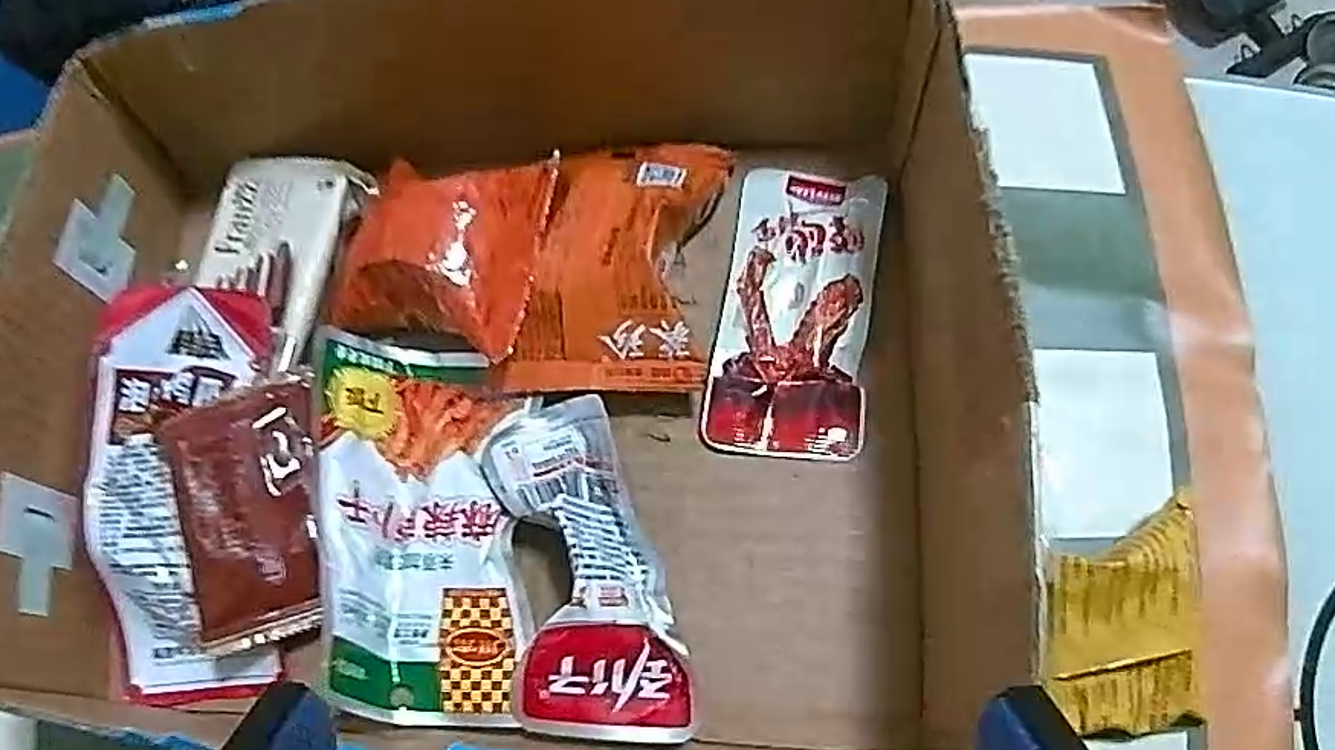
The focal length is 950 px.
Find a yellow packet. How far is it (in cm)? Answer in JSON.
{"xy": [1124, 627], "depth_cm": 28.1}
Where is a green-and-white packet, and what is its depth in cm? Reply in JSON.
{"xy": [405, 535], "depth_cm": 33.3}
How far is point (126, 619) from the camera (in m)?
0.326
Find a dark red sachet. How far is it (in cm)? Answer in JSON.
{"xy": [240, 527], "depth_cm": 30.8}
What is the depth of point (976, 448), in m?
0.259
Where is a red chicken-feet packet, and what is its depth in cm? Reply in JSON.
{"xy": [795, 336], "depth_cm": 33.7}
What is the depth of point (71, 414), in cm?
32.4
